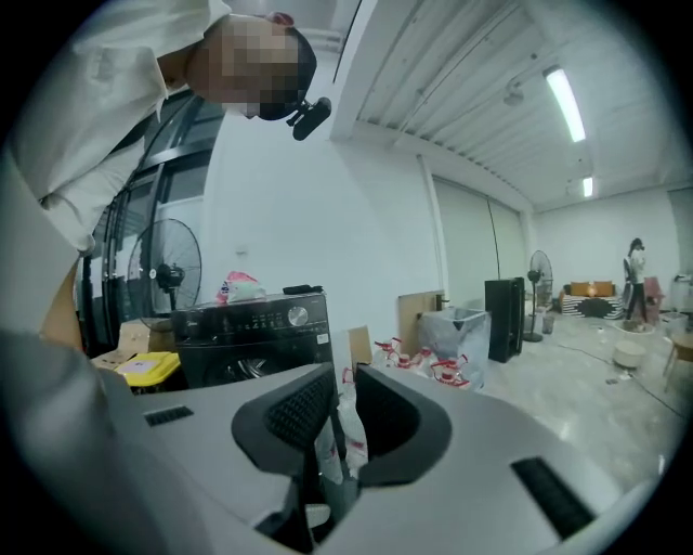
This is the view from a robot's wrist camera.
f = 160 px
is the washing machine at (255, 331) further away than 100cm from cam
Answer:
No.
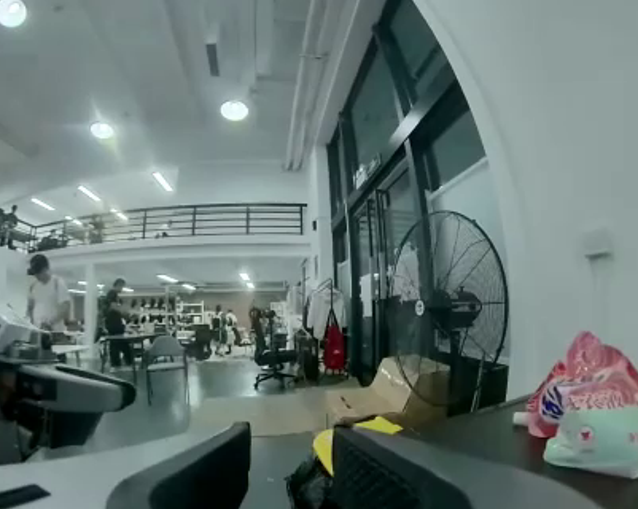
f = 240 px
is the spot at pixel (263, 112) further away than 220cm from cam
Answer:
Yes.
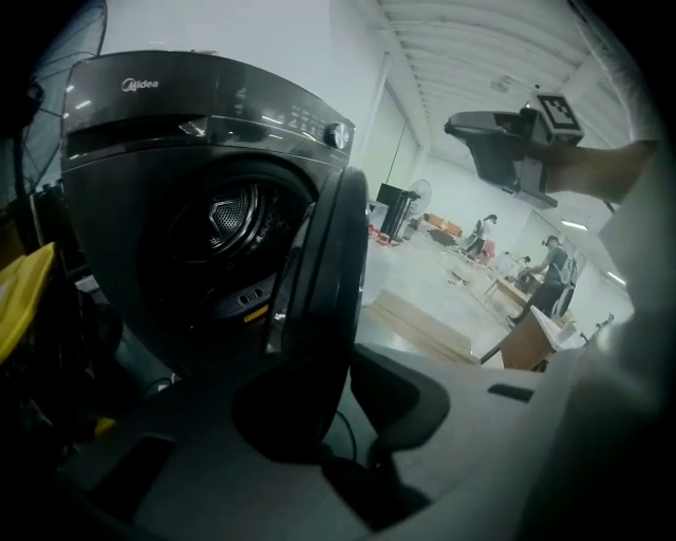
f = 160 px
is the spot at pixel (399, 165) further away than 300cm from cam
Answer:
Yes.
